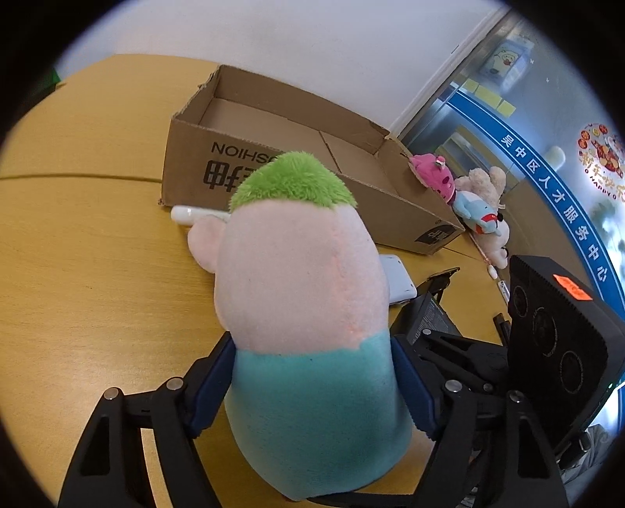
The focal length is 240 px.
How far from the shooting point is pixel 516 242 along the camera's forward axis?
0.639 meters

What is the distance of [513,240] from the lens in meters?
0.649

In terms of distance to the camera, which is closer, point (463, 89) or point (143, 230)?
point (143, 230)

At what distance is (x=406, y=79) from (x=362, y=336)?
3.890 feet

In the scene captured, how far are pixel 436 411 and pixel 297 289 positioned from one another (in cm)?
6.9

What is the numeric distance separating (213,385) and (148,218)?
17.6 centimetres

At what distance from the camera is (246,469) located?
115mm

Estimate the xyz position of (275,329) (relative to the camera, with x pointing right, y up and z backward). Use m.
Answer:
(-0.016, -0.024, -0.093)

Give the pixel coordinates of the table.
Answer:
(78, 274)

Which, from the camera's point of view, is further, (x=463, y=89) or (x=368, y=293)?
(x=463, y=89)

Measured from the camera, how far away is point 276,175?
10.6 centimetres

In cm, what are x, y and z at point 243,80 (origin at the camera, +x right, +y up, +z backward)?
(-13.8, 37.0, -34.6)

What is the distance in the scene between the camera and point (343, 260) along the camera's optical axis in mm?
97

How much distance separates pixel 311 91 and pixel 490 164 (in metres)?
0.791

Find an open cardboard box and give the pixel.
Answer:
(272, 152)

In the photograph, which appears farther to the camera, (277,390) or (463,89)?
(463,89)

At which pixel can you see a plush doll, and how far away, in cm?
(305, 313), 9.3 cm

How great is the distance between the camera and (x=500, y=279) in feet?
2.207

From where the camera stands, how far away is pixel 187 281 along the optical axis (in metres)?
0.172

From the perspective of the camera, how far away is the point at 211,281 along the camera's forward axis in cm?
18.3
